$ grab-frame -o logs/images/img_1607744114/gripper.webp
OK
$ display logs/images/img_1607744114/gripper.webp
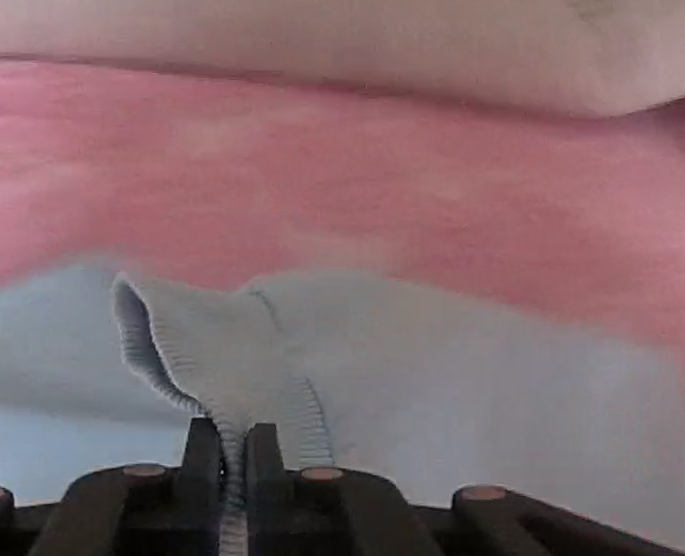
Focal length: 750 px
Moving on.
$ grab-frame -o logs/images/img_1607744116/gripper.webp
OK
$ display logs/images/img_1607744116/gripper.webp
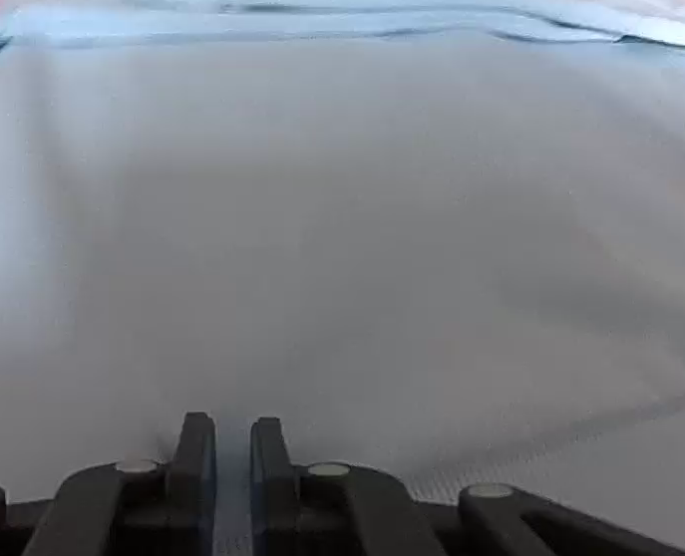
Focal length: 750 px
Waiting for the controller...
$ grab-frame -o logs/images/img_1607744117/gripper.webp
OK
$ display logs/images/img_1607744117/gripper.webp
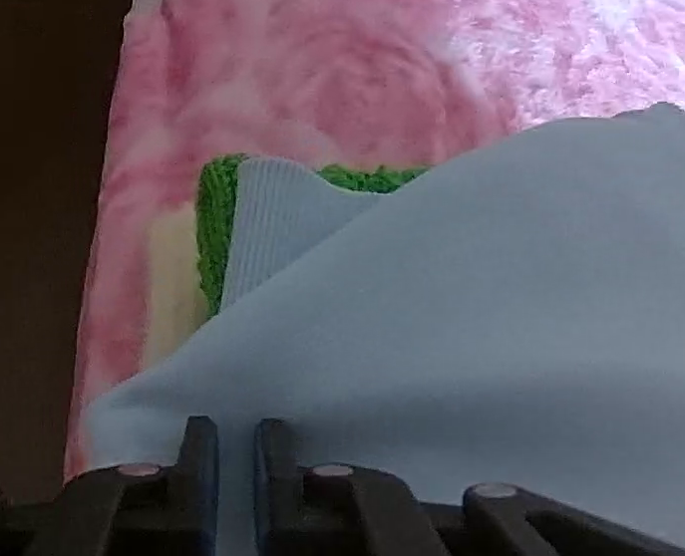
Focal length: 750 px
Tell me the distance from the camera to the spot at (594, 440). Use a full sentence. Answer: The spot at (594, 440) has a depth from the camera of 17.7 centimetres.
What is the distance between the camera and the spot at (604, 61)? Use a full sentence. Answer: The camera sees the spot at (604, 61) at a depth of 42.2 centimetres.
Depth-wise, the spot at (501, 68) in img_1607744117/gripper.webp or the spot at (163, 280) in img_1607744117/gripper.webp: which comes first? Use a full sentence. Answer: For the spot at (501, 68) in img_1607744117/gripper.webp versus the spot at (163, 280) in img_1607744117/gripper.webp, closer to the camera is the spot at (163, 280) in img_1607744117/gripper.webp.
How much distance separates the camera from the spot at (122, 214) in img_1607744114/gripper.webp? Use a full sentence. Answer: The spot at (122, 214) in img_1607744114/gripper.webp is at a depth of 42.9 centimetres.
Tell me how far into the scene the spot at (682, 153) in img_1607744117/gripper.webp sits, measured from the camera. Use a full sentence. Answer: By my estimate, the spot at (682, 153) in img_1607744117/gripper.webp is 22.4 centimetres from the camera.
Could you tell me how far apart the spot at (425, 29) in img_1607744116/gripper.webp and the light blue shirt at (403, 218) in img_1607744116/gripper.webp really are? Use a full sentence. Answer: The spot at (425, 29) in img_1607744116/gripper.webp and the light blue shirt at (403, 218) in img_1607744116/gripper.webp are 15.1 centimetres apart.
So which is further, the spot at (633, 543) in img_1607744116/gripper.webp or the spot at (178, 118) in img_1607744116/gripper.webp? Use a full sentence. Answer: Of the spot at (633, 543) in img_1607744116/gripper.webp and the spot at (178, 118) in img_1607744116/gripper.webp, the one with the larger depth is the spot at (178, 118) in img_1607744116/gripper.webp.
